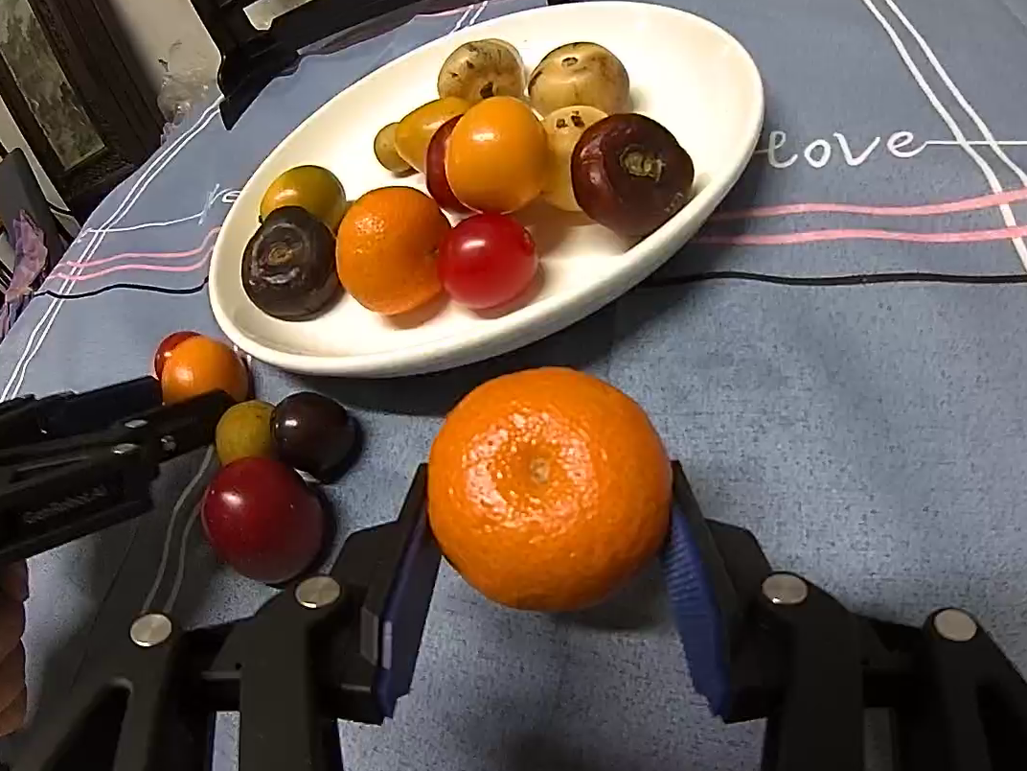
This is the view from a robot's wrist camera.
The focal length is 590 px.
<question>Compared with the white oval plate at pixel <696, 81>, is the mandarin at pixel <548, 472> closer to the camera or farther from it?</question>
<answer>closer</answer>
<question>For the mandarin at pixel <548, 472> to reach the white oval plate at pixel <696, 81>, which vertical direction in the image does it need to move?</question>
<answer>up</answer>
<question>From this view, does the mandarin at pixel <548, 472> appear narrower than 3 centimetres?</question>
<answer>no</answer>
